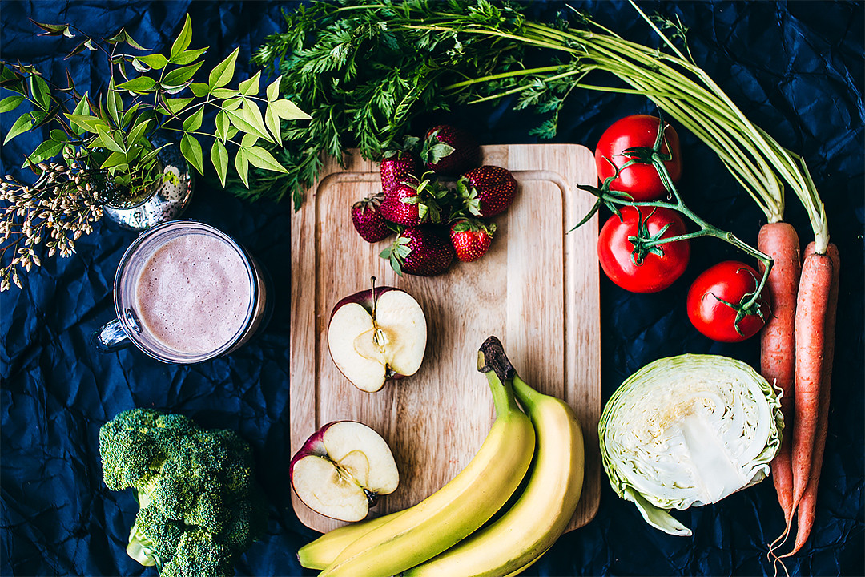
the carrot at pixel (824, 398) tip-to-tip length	223 millimeters.
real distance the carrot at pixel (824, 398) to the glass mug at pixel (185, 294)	458 millimeters.
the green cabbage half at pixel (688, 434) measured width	126 millimeters.
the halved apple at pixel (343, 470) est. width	74 millimeters.
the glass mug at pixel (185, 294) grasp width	120 millimeters.
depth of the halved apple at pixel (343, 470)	552 millimeters.
